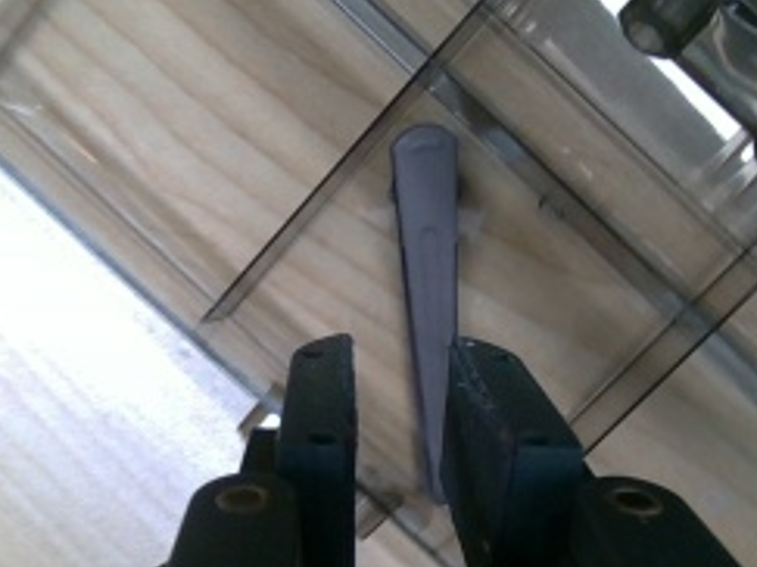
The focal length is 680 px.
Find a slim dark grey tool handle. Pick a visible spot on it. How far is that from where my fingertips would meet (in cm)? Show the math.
Where the fingertips would meet: at (398, 409), depth ≈ 11.2 cm
Slim dark grey tool handle: at (425, 144), depth ≈ 13.7 cm
Ahead = object depth - fingertip depth = 13.7 - 11.2 = 2.5 cm
Right of the fingertips ≈ 0.7 cm
Down from the fingertips ≈ -5.2 cm
Straight-line distance = sqrt(ahead^2 + right^2 + down^2) = sqrt(2.5^2 + 0.7^2 + (-5.2)^2) = 5.8 cm
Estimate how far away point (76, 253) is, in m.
0.15
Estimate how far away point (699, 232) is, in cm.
14.1
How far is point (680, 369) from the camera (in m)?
0.14
